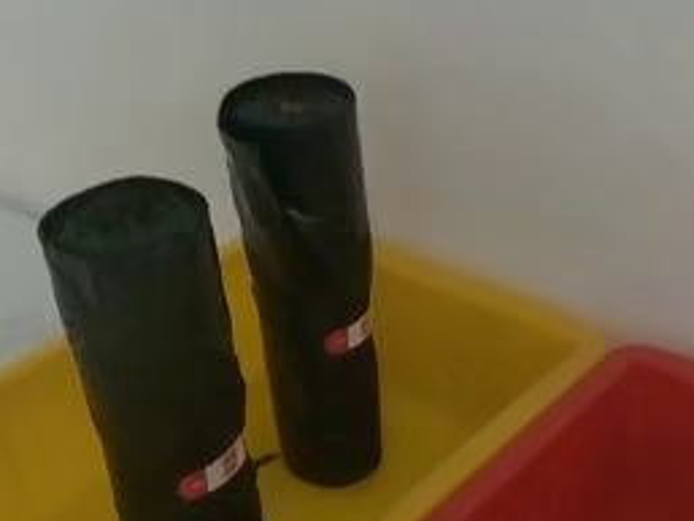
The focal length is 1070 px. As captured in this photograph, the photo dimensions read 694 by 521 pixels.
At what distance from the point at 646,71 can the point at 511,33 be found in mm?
55

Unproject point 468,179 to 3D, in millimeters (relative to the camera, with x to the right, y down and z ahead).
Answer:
(50, -33, 432)

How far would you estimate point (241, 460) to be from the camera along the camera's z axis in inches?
13.20

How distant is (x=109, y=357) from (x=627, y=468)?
203mm

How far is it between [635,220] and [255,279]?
14.1 cm

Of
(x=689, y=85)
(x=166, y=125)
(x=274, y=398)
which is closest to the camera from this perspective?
(x=689, y=85)

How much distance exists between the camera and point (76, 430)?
0.423 metres

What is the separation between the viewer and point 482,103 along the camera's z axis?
16.20 inches

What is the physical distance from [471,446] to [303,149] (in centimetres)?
11.1

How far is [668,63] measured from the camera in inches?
13.91

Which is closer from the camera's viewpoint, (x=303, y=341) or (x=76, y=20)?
(x=303, y=341)

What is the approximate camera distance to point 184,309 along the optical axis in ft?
0.967

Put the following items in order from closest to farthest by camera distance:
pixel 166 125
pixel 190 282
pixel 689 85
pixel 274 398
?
pixel 190 282 → pixel 689 85 → pixel 274 398 → pixel 166 125

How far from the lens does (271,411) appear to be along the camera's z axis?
455mm

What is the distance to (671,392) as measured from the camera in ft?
1.216

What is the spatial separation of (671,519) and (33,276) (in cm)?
34.3

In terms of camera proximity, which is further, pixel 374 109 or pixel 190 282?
pixel 374 109

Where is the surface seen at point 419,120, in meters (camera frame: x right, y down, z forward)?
(0.030, -0.057, 0.436)

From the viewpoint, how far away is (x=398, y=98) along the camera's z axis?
1.439ft

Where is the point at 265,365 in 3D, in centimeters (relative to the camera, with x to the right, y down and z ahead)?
(-3.1, 4.1, 41.3)

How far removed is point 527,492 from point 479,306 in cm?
9.6

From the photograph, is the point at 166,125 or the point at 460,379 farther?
the point at 166,125

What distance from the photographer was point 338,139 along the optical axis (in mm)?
356
